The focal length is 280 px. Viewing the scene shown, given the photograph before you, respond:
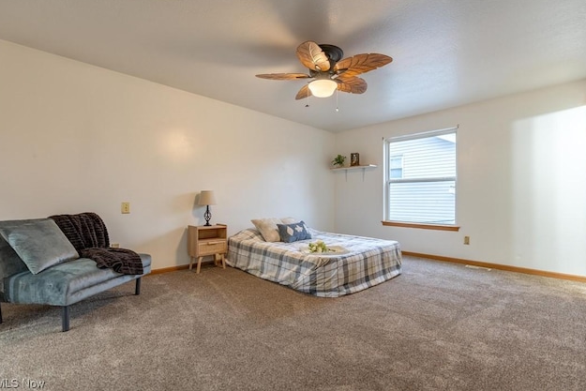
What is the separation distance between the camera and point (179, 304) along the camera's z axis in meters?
2.58

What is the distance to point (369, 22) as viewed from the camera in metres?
2.25

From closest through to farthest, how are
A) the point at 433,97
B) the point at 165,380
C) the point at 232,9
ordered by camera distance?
1. the point at 165,380
2. the point at 232,9
3. the point at 433,97

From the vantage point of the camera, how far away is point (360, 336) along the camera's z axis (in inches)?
79.8

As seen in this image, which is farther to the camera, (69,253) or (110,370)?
(69,253)

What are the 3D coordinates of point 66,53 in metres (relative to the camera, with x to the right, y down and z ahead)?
(-2.32, -1.45, 2.85)

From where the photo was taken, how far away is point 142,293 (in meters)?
2.82

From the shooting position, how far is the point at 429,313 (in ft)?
7.98

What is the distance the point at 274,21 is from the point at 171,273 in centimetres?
311

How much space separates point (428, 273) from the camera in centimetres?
371

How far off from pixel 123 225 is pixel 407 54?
143 inches

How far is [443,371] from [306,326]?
0.94 metres

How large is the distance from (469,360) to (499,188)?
310 centimetres

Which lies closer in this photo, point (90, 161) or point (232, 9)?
point (232, 9)

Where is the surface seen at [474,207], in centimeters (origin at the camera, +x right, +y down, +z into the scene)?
(272, 18, 419)

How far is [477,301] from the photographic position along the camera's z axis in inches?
107

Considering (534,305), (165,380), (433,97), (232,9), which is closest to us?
(165,380)

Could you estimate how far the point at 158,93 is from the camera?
359cm

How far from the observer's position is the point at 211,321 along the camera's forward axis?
224 centimetres

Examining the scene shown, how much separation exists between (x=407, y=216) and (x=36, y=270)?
490cm

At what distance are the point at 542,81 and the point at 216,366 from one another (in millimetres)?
4549

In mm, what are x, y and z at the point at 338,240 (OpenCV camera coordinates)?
(653, 638, 3988)
